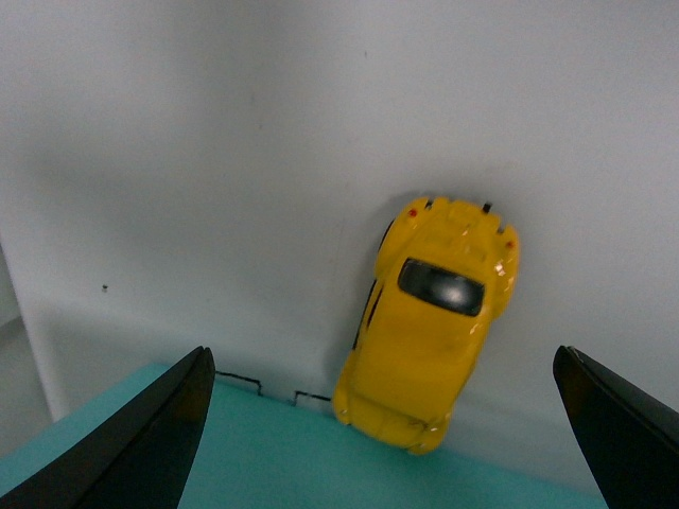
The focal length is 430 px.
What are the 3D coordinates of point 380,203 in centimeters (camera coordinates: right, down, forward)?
(1.5, -2.1, 15.5)

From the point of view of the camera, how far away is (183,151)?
0.168 metres

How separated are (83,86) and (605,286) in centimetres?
21.1

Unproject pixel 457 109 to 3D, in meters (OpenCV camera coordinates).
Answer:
(0.038, -0.049, 0.136)

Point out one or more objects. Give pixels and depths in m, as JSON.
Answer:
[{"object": "yellow beetle toy", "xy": [430, 330], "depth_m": 0.123}]

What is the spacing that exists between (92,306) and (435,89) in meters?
0.193

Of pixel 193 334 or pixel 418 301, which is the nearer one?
pixel 418 301

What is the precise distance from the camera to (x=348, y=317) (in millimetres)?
176

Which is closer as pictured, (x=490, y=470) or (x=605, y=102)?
(x=605, y=102)

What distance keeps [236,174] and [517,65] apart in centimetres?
10.5

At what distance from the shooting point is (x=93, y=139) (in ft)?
0.581

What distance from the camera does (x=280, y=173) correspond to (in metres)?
0.161

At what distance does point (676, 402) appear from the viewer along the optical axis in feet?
0.504

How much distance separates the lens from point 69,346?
0.759 ft

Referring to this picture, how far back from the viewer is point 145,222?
18.6 cm

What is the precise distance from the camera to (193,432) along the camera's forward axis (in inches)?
3.50

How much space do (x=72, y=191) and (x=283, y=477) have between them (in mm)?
154

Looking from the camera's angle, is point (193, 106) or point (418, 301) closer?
point (418, 301)
